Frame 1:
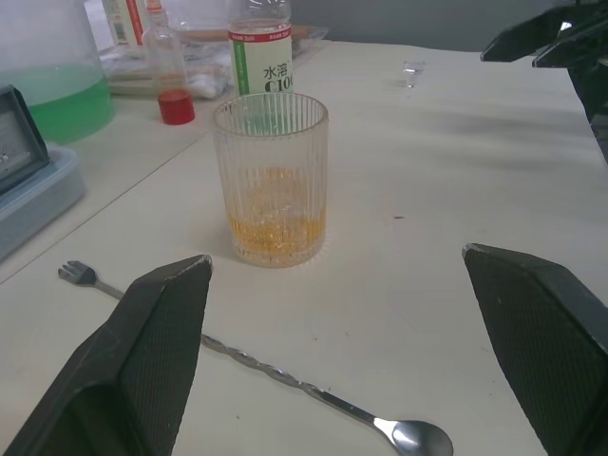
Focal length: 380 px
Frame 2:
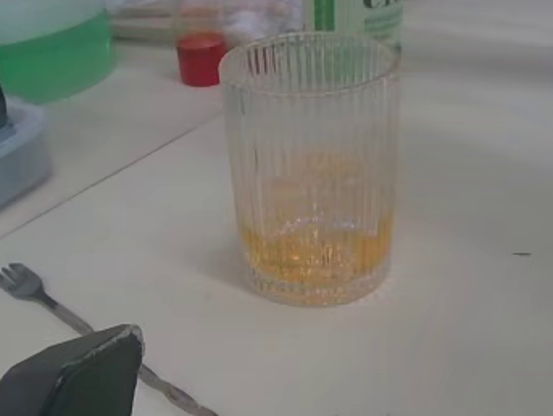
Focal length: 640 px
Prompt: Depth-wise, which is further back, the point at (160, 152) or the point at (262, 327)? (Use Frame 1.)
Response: point at (160, 152)

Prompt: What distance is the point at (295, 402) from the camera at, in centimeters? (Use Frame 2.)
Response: 22.0

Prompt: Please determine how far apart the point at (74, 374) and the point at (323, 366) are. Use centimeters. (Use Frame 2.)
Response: 16.9

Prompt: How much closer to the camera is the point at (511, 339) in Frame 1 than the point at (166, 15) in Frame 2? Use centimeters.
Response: 48.4

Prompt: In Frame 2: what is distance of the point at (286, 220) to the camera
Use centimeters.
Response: 24.9

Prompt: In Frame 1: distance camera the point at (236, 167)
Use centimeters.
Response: 21.2

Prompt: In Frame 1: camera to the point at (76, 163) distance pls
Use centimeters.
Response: 31.0

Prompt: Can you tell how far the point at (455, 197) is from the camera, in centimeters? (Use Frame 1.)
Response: 30.5

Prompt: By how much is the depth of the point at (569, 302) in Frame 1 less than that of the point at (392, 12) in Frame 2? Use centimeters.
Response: 34.4

